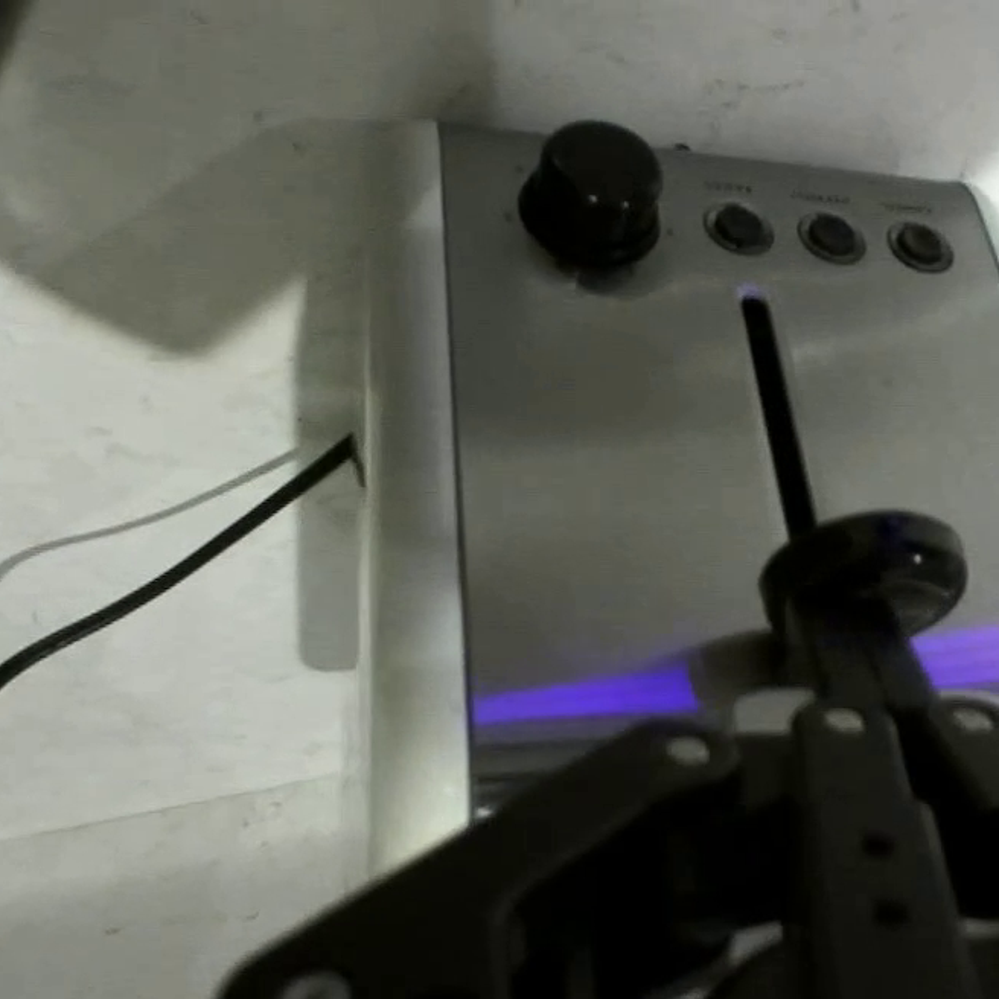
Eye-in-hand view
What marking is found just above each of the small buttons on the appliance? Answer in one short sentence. There is a small line of printed lettering above each button, too blurry to read.
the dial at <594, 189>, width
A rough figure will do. 3 cm
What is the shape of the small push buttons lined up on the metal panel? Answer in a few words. Round
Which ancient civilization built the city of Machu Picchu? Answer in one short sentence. Machu Picchu was built by the Inca.
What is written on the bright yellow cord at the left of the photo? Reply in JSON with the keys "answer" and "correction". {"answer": null, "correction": "The cord at the left is black, not yellow, and no writing can be seen on it."}
